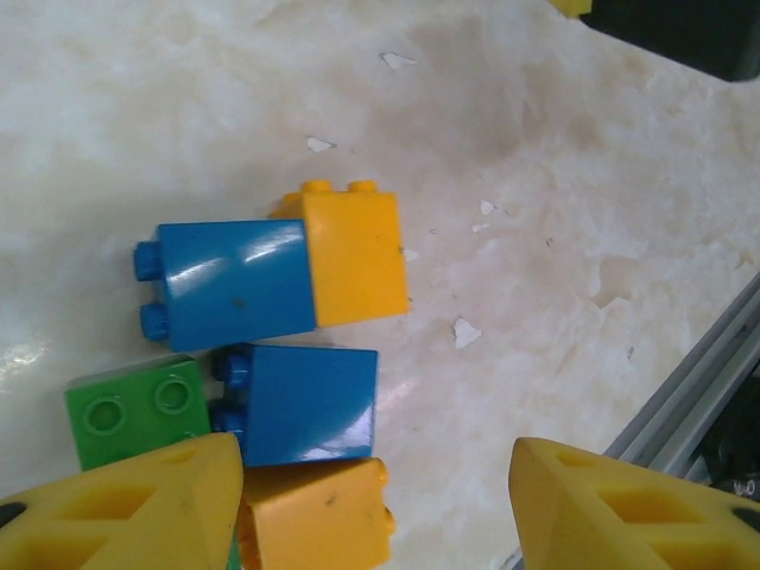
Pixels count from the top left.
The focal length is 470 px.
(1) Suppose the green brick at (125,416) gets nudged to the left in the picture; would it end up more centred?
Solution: no
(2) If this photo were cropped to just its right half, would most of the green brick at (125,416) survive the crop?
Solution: no
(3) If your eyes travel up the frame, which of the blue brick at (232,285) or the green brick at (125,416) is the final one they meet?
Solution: the blue brick
